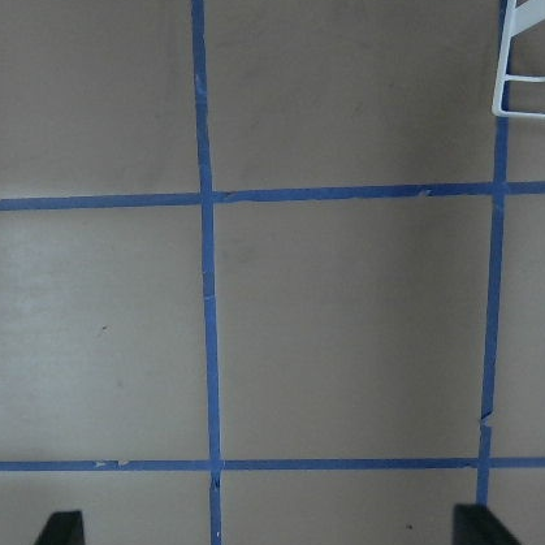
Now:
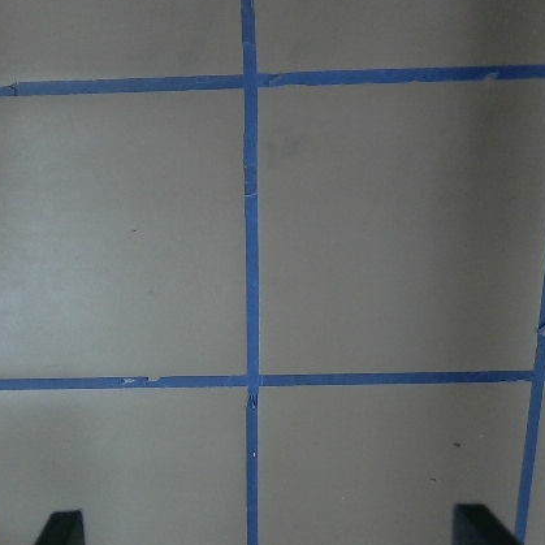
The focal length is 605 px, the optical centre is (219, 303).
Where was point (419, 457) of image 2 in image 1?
[373, 538]
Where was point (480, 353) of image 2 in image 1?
[426, 441]
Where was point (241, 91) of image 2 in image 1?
[198, 207]
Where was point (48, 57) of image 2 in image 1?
[27, 178]
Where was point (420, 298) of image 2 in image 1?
[368, 390]
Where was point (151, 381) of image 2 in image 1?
[121, 465]
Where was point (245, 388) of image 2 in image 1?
[208, 472]
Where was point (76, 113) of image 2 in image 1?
[51, 226]
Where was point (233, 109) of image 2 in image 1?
[191, 222]
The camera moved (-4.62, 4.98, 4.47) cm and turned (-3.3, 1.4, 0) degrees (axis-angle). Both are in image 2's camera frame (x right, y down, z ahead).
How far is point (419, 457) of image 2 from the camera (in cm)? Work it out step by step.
Same point in image 1: (373, 538)
Lens distortion: small
Corrected for the turn = (373, 538) rotated by (3.3, -1.4, 0) degrees = (354, 498)
Parallax in x = 354 - 419 = -65 px
Pixels from centre = 354 - 219 = 135 px
Depth = (focal length · move right - pixels from centre · move ahead) / parallax = (605 · (-4.62) - 135 · 4.47) / (-65) = (-2795.1 - 603.45) / (-65) = -3398.55 / (-65) = 52.3 cm
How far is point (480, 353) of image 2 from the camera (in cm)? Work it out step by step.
Same point in image 1: (426, 441)
Lens distortion: small
Corrected for the turn = (426, 441) rotated by (3.3, -1.4, 0) degrees = (407, 404)
Parallax in x = 407 - 480 = -73 px
Pixels from centre = 407 - 219 = 188 px
Depth = (focal length · move right - pixels from centre · move ahead) / parallax = (605 · (-4.62) - 188 · 4.47) / (-73) = (-2795.1 - 840.36) / (-73) = -3635.46 / (-73) = 49.8 cm
